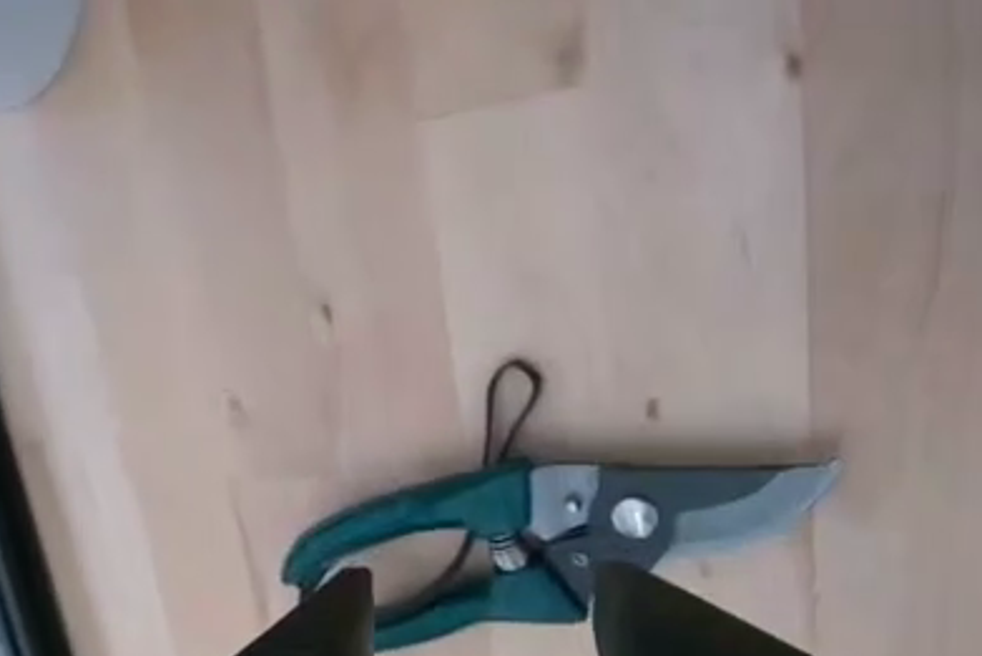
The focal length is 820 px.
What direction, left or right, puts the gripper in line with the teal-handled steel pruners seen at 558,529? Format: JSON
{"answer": "right"}
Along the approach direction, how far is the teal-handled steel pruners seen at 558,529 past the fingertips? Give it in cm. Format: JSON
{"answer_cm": 10.7}
